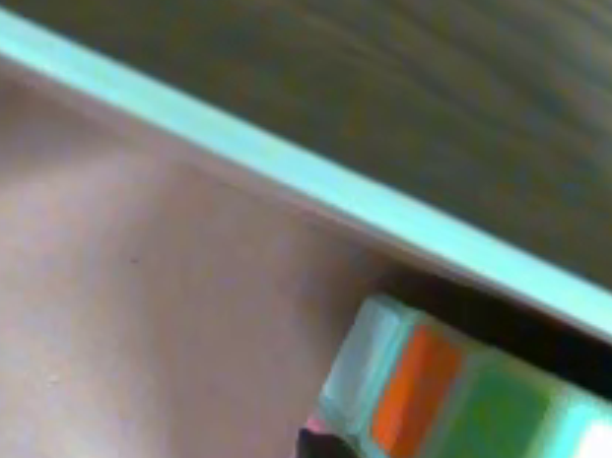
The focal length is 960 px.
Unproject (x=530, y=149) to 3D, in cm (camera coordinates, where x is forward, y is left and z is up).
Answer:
(15.3, -3.3, 1.2)

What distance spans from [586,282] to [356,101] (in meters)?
0.04

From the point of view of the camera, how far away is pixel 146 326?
0.14 meters

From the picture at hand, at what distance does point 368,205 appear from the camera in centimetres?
14.6

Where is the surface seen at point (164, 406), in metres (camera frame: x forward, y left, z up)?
(0.141, 0.021, -0.026)

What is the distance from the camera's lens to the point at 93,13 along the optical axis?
0.13 m

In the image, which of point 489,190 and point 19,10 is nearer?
point 19,10

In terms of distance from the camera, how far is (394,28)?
0.478 ft

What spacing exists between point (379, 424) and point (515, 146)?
0.05m

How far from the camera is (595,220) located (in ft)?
0.51

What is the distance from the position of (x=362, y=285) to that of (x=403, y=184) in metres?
0.02

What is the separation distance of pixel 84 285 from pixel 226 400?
0.03 meters

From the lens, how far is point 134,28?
0.446 ft

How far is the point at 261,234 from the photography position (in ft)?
0.46

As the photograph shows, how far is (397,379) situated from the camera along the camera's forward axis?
0.13 meters

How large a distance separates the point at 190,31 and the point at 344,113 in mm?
26

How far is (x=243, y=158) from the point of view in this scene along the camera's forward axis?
0.459ft

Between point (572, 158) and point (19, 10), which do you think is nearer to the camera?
point (19, 10)

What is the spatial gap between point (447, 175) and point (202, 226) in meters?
0.04

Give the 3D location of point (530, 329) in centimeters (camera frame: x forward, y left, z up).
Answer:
(15.8, -3.3, -1.5)
